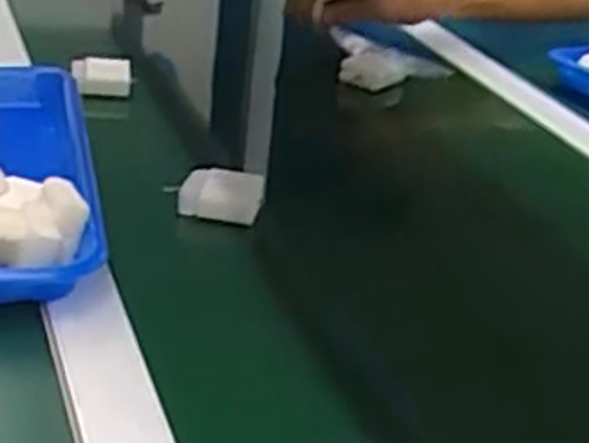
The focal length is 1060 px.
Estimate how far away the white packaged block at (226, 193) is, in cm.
67.8
